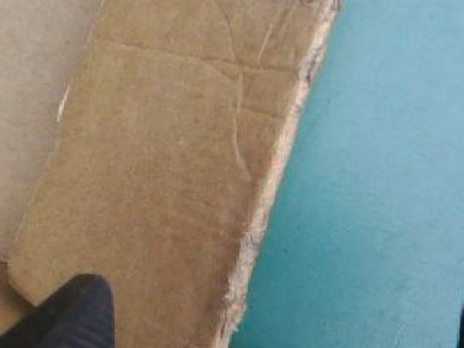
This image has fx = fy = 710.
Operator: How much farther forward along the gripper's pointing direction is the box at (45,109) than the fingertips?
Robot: Only counting the approach direction, the box at (45,109) is forward of the fingertip plane by 18.4 centimetres.
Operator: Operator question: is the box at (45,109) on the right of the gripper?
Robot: Nope.
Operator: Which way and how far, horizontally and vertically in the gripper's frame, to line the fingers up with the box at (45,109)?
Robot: The sideways and vertical offset from the gripper's axis to the box at (45,109) is 10.0 centimetres to the left and 2.2 centimetres down.
